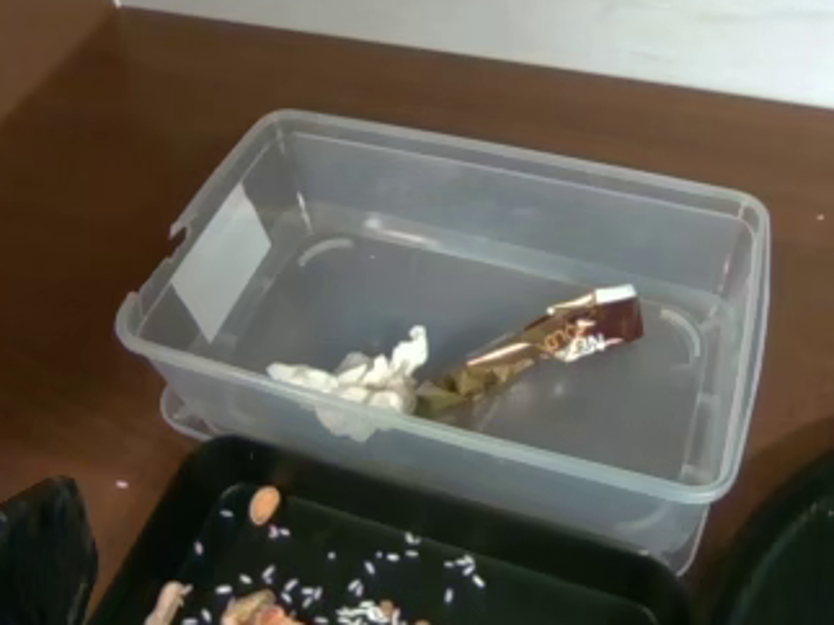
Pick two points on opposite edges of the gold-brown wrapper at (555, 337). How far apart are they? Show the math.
True size ≈ 13.9 cm
Edges: (419, 388), (639, 306)
Size in the image = sqrt((639 - 419)^2 + (388 - 306)^2) = 235 px
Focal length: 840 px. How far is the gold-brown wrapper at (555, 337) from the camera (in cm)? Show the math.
Distance from the camera = focal length * true size / size in the image = 840 * 13.9 / 235 = 49.7 cm
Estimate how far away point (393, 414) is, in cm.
39.1
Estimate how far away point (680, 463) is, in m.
0.47
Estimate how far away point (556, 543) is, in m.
0.42
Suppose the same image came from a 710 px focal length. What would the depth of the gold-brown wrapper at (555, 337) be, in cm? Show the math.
Distance from the camera = focal length * true size / size in the image = 710 * 13.9 / 235 = 42.0 cm
